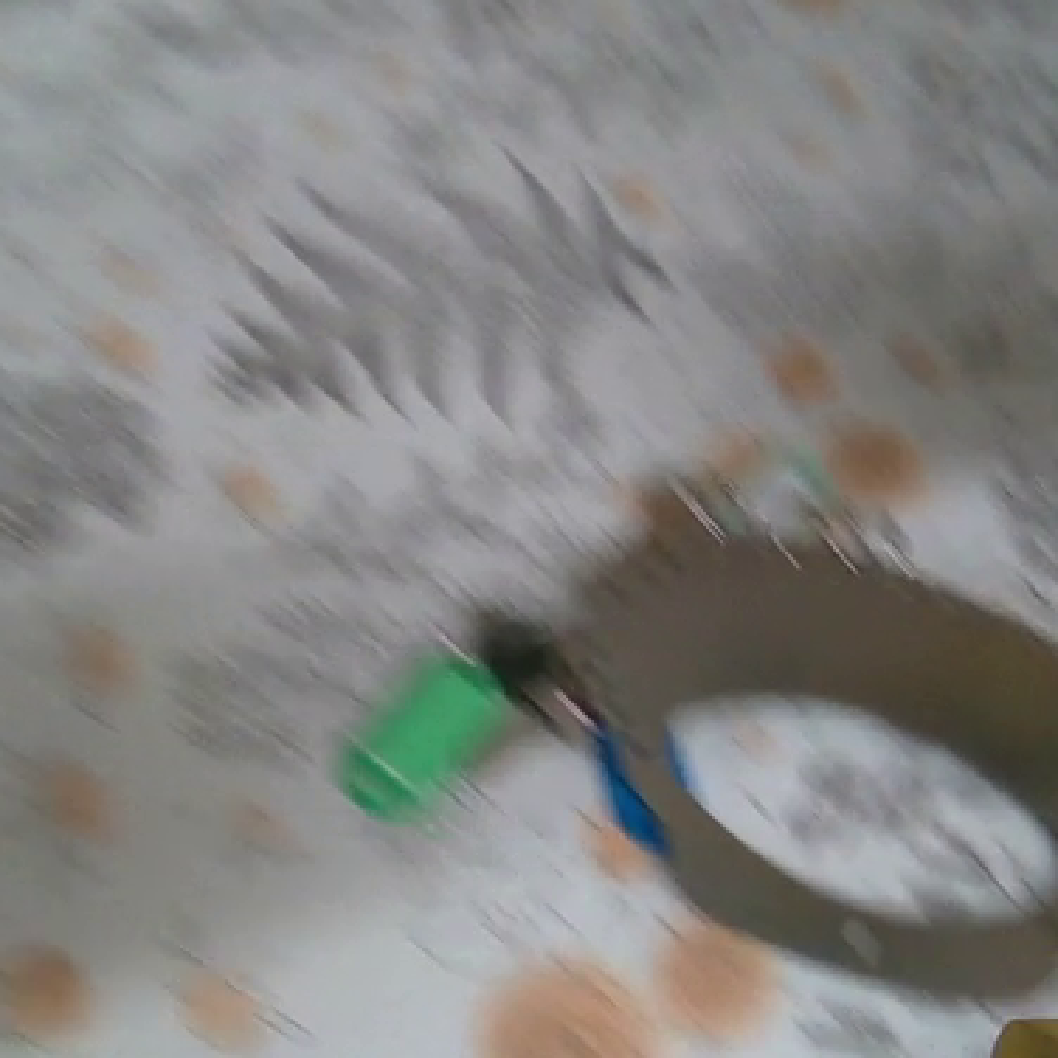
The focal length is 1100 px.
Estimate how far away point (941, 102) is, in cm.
42.7
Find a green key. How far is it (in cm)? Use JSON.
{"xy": [445, 716], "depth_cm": 27.1}
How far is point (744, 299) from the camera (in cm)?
35.9
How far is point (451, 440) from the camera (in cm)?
31.3
